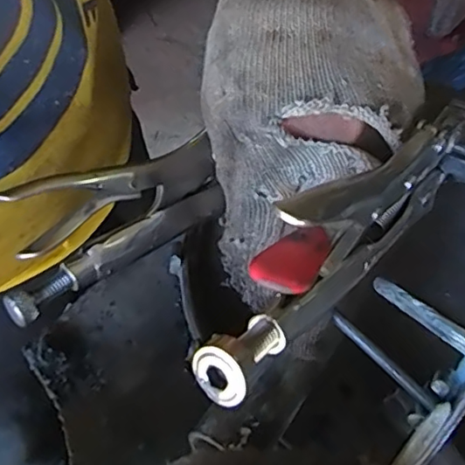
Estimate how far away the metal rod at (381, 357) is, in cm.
22.1
